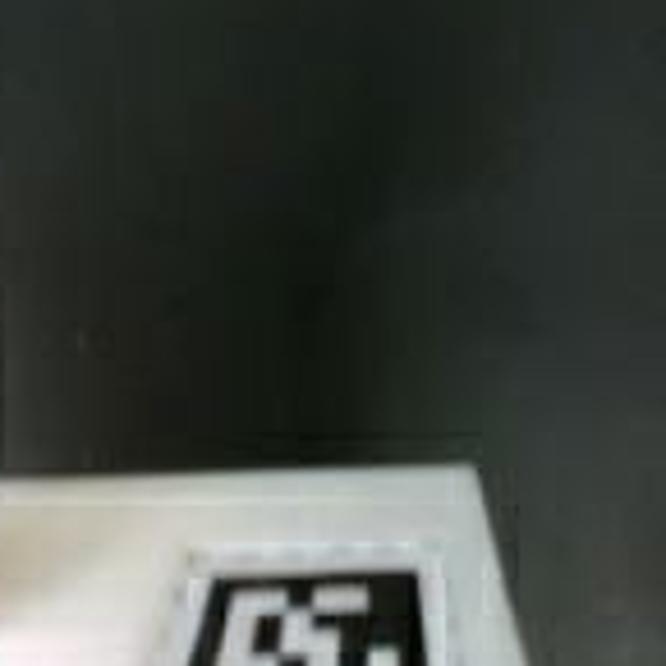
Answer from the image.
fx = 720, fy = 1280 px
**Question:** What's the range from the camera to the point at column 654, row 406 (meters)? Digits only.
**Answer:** 0.13

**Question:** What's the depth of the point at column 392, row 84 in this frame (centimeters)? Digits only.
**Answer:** 12

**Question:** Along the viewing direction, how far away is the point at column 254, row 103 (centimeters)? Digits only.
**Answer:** 12

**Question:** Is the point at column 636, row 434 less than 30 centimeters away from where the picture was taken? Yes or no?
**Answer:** Yes.

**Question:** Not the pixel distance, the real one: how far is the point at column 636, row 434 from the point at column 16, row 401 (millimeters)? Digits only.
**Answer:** 114

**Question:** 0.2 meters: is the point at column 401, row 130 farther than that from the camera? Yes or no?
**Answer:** No.

